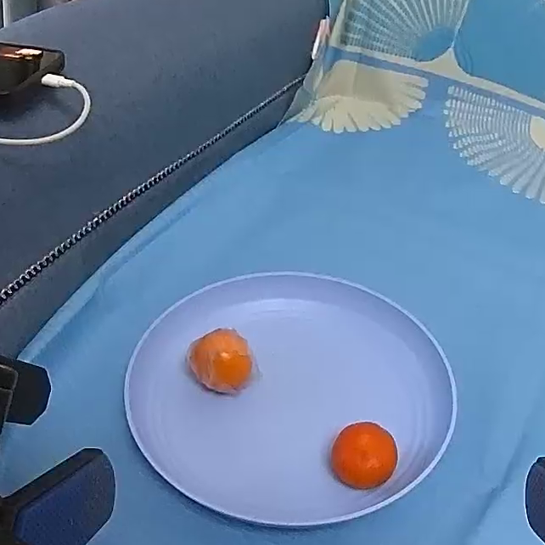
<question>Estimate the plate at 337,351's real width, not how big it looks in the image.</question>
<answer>about 19 centimeters</answer>
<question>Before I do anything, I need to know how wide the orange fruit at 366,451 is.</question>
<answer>about 4 centimeters</answer>
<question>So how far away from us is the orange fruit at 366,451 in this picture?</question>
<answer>about 33 centimeters</answer>
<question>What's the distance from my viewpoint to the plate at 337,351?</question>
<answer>about 42 centimeters</answer>
